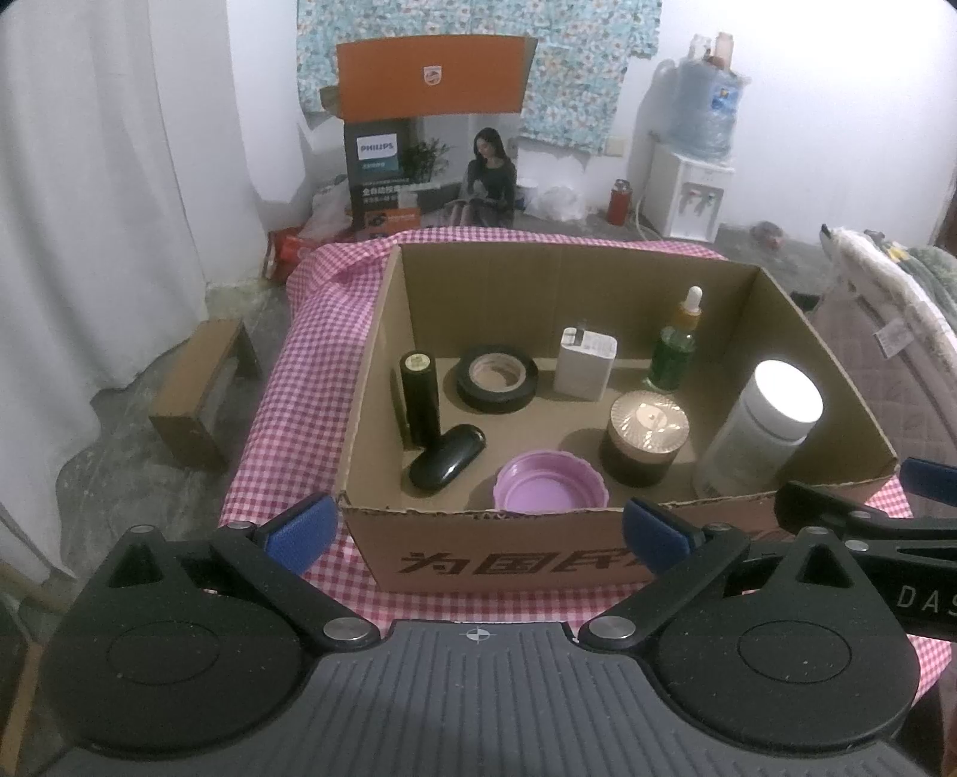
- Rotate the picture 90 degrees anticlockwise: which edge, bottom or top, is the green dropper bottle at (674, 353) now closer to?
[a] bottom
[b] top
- [b]
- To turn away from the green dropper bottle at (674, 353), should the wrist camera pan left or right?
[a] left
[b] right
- [a]
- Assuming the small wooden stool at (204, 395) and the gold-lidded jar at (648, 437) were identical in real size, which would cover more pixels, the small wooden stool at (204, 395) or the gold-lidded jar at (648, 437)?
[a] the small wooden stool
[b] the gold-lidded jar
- [b]
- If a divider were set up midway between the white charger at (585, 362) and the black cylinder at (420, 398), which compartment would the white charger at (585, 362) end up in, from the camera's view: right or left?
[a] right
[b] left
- [a]
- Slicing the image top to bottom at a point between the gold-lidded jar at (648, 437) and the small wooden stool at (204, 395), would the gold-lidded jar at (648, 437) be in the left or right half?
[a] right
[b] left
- [a]
